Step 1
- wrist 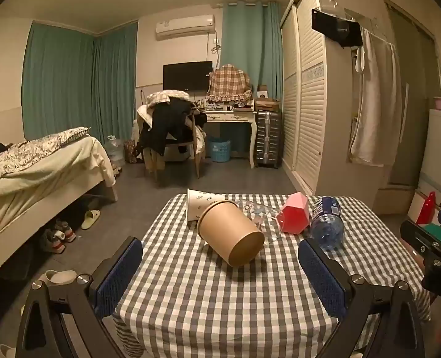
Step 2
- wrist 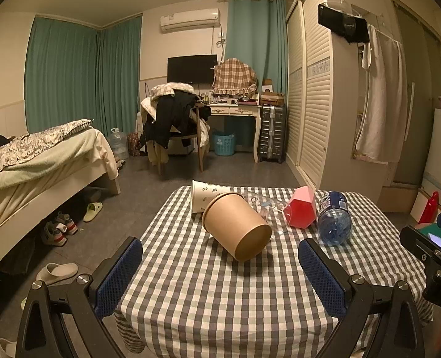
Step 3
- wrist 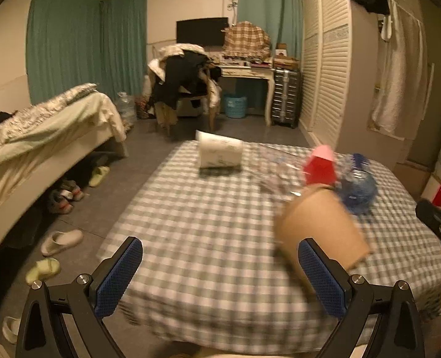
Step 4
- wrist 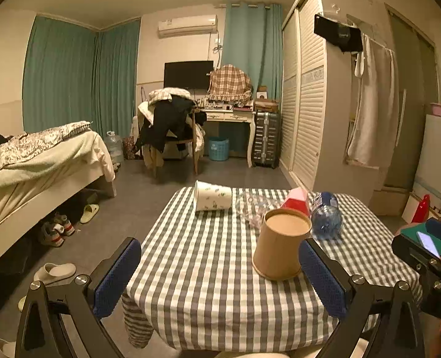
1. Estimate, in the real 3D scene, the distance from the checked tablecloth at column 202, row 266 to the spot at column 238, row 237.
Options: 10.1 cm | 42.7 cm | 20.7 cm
10.1 cm
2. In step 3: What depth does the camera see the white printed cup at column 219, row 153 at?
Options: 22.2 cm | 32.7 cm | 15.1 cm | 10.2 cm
32.7 cm
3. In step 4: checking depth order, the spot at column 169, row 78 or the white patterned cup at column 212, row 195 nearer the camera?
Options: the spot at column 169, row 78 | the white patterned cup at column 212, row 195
the white patterned cup at column 212, row 195
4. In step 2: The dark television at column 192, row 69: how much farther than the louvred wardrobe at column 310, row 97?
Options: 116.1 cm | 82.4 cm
82.4 cm
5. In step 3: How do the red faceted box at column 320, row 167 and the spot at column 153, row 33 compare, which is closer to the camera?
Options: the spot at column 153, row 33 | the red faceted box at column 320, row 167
the red faceted box at column 320, row 167
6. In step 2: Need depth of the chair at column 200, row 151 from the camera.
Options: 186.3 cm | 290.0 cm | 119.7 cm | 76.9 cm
186.3 cm
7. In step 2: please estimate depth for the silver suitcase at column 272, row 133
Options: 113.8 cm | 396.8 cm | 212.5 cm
212.5 cm
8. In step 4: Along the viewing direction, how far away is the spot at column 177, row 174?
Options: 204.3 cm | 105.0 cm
204.3 cm
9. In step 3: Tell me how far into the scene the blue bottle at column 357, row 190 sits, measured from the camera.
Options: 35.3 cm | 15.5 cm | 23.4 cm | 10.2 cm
23.4 cm
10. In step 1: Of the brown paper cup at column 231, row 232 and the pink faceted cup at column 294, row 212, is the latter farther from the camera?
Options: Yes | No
Yes
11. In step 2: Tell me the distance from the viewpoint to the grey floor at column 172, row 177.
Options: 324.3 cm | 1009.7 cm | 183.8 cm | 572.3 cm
183.8 cm
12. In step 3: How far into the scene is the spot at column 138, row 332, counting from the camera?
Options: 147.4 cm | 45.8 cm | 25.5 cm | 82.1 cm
45.8 cm
